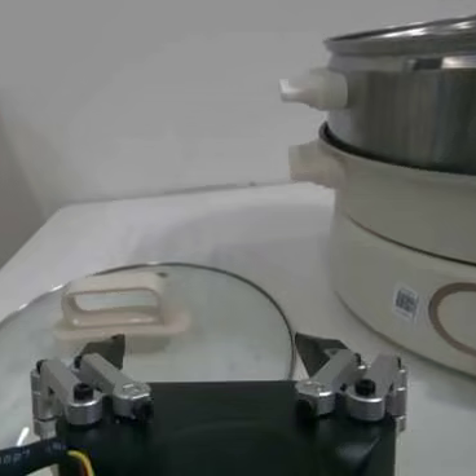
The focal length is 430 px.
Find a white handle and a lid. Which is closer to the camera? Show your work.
White handle: pixel (318, 88), depth ≈ 29.7 cm
Lid: pixel (232, 346), depth ≈ 35.0 cm
Depths: 29.7 < 35.0
Answer: white handle
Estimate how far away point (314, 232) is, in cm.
52.3
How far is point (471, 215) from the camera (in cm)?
24.0
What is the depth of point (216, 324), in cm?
37.7
